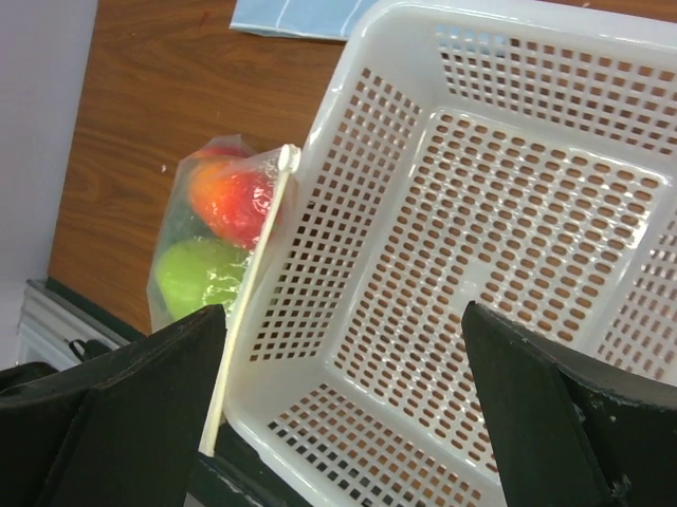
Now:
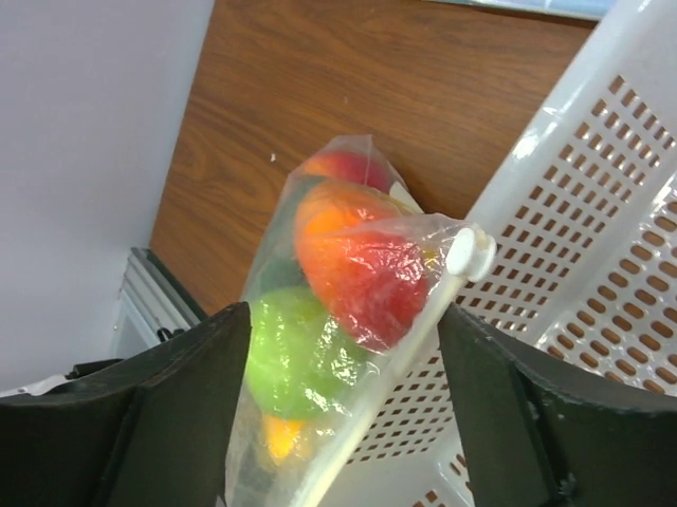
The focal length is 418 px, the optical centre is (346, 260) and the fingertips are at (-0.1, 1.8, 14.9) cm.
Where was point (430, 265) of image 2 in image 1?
[272, 175]
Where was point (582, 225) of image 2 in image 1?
[378, 165]
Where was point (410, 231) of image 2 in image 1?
[260, 161]
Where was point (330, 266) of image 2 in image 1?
[215, 195]
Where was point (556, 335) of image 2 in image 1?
[376, 265]
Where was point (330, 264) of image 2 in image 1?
[214, 193]
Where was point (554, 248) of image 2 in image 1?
[364, 181]
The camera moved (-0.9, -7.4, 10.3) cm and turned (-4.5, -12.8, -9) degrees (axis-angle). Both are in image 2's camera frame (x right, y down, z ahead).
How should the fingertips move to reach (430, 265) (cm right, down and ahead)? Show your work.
Same point in image 1: (272, 175)
Lens distortion: small
With the camera's turn undone = (272, 175) rotated by (4.5, 12.8, 9) degrees = (382, 138)
Shift in y = 138 - 265 = -127 px
Pixels from centre = 138 - 260 = -122 px
Depth = (focal length * move down - pixels from centre * move ahead) / shift = (418 * (-7.4) - (-122) * 10.3) / (-127) = (-3093.2 - (-1256.6)) / (-127) = -1836.6 / (-127) = 14.5 cm
Right of the camera = (x - centre x) * depth / focal length = (430 - 346) * 14.5 / 418 = 2.9 cm
Down from the camera = (y - centre y) * depth / focal length = (265 - 260) * 14.5 / 418 = 0.2 cm
Offset = (right, down, depth) - fingertips = (2.9, 0.2, 14.5) - (-0.1, 1.8, 14.9) = (3.0, -1.6, -0.4) cm
Between the fingers? maybe
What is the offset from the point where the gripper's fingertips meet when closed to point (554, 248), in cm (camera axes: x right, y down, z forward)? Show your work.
Same point in image 1: (364, 181)
Lens distortion: small
With the camera's turn undone = (364, 181) rotated by (4.5, 12.8, 9) degrees = (477, 154)
Shift in y = 154 - 248 = -94 px
Pixels from centre = 154 - 260 = -106 px
Depth = (focal length * move down - pixels from centre * move ahead) / shift = (418 * (-7.4) - (-106) * 10.3) / (-94) = (-3093.2 - (-1091.8)) / (-94) = -2001.4 / (-94) = 21.3 cm
Right of the camera = (x - centre x) * depth / focal length = (554 - 346) * 21.3 / 418 = 10.6 cm
Down from the camera = (y - centre y) * depth / focal length = (248 - 260) * 21.3 / 418 = -0.6 cm
Offset = (right, down, depth) - fingertips = (10.6, -0.6, 21.3) - (-0.1, 1.8, 14.9) = (10.7, -2.4, 6.4) cm
Between the fingers? no
